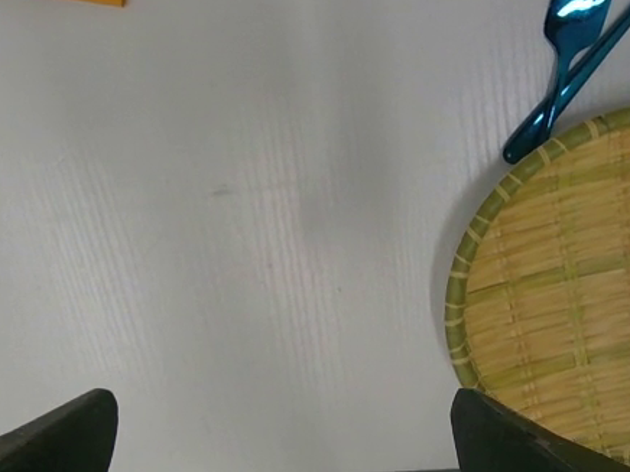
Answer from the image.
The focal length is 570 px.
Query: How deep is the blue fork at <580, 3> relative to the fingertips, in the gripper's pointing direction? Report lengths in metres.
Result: 0.17
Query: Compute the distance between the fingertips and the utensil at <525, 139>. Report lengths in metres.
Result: 0.18
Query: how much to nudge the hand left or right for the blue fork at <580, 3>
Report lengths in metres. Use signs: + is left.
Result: -0.12
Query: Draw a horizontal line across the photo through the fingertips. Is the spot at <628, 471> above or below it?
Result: below
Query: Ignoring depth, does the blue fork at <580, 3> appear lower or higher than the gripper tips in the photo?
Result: higher
